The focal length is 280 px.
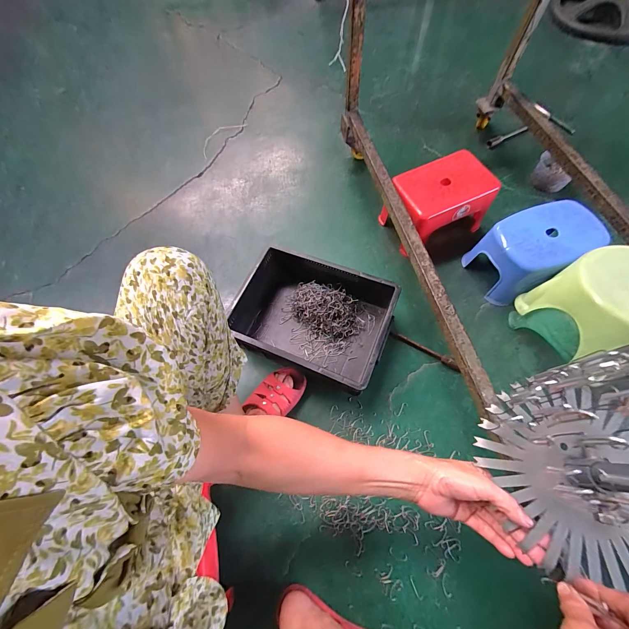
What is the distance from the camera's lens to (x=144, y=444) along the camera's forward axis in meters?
0.187

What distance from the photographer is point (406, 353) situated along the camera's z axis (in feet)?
2.286

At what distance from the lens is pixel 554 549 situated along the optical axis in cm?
29.8

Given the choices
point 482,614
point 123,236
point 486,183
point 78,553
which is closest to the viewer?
point 78,553

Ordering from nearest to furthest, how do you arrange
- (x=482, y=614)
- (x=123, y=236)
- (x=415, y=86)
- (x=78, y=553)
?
1. (x=78, y=553)
2. (x=482, y=614)
3. (x=123, y=236)
4. (x=415, y=86)

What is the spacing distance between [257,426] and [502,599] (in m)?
0.582

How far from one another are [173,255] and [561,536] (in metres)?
0.554

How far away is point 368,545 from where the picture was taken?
545 millimetres

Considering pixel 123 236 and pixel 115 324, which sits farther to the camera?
pixel 123 236

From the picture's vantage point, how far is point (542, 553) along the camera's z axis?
29.7 cm

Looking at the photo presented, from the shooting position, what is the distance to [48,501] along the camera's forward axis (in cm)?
15.4

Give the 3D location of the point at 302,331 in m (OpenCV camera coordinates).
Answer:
(-0.029, 0.042, 0.715)

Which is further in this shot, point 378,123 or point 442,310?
point 378,123

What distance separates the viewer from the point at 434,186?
739 millimetres

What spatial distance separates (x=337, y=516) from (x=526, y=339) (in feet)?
1.984

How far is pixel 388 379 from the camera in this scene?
672 millimetres

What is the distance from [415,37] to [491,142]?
3.806 feet

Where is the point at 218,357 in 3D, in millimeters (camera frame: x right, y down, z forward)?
(-151, 68, 445)

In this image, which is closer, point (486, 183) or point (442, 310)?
point (442, 310)

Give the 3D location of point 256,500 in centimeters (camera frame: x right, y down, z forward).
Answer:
(-11.8, 37.7, 57.6)

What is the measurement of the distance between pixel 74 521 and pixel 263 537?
0.488m

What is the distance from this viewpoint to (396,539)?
1.799 ft

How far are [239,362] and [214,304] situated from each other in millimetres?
133
